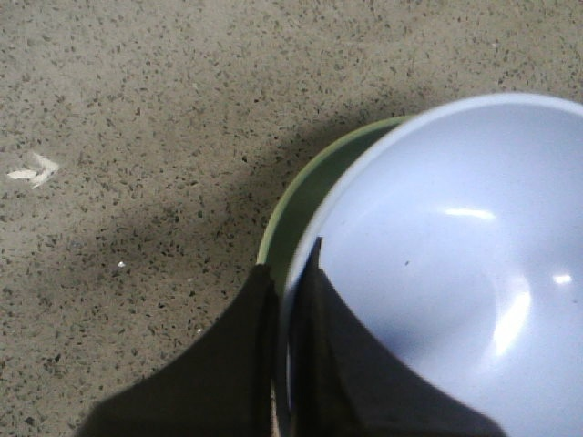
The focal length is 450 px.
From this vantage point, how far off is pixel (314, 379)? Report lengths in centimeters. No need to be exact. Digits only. 8
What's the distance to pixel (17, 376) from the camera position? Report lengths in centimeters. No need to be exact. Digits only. 18
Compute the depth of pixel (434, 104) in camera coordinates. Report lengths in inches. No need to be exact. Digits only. 9
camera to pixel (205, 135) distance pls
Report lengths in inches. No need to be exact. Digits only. 8
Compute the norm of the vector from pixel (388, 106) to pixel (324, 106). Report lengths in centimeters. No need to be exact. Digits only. 3
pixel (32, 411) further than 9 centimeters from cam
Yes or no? yes
